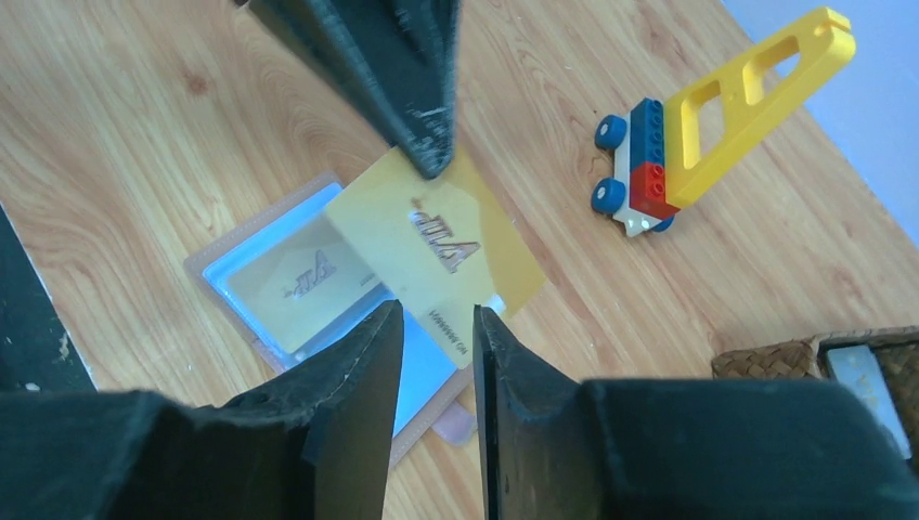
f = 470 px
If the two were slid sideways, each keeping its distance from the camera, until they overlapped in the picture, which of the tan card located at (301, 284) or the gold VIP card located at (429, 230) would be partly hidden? the tan card
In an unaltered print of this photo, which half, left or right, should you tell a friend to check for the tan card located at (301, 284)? left
